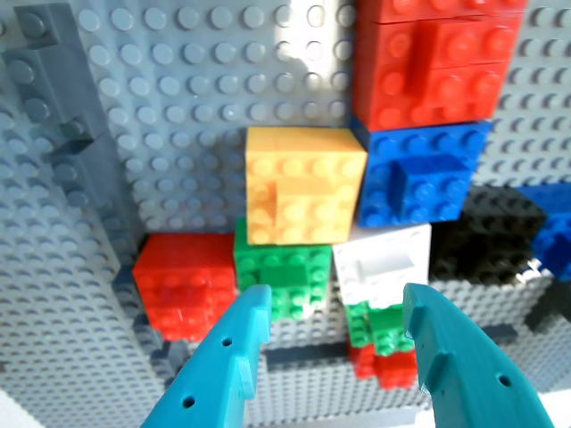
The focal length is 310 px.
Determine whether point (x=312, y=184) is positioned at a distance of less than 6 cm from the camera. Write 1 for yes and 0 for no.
0

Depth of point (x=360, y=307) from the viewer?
11.7 cm

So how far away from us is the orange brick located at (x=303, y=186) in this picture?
7.7 cm

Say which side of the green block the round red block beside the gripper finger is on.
The red block beside the green one is not round; it is blocky with studs, and it sits to the left of the green block.

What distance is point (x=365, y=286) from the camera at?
10.2 cm

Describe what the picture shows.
A teal two-fingered gripper reaches over a grey studded baseplate holding toy building bricks in red, yellow-orange, blue, green, white and black.

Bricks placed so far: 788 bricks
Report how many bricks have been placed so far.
So far, 788 bricks have been placed.

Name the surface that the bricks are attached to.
A grey studded baseplate.

